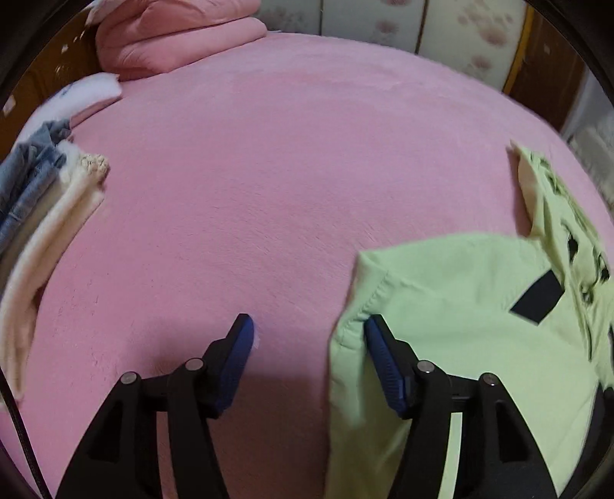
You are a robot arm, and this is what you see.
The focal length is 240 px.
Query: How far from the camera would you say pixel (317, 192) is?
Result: 6.6 in
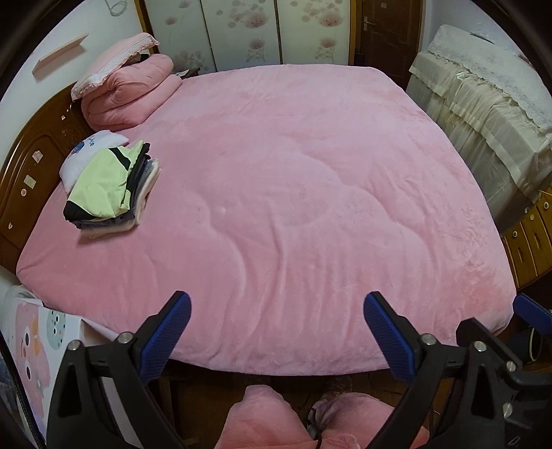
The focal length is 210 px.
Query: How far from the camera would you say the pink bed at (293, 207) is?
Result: 18.6 in
